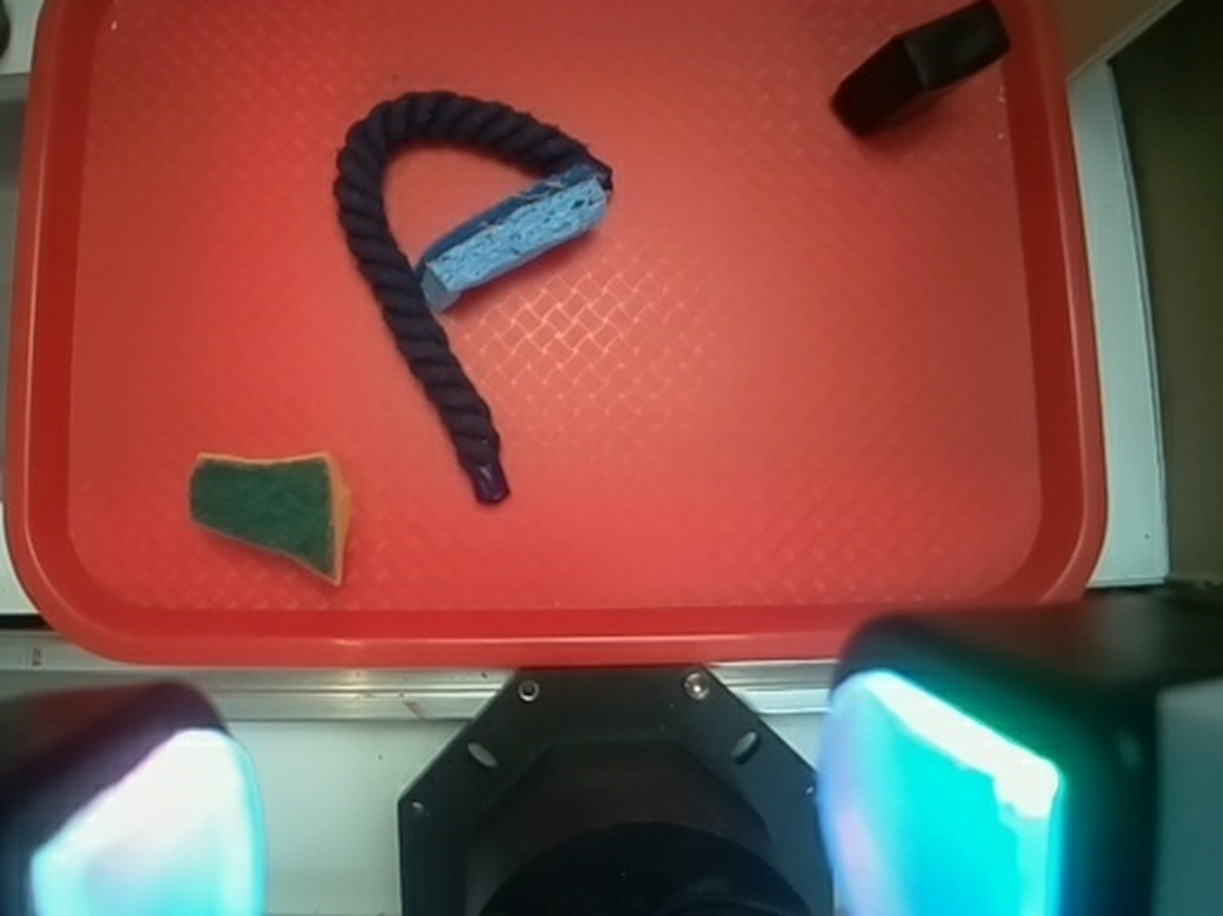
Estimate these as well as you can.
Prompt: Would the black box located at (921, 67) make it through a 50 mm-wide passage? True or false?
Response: true

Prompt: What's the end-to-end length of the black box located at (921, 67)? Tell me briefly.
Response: It's 64 mm long.

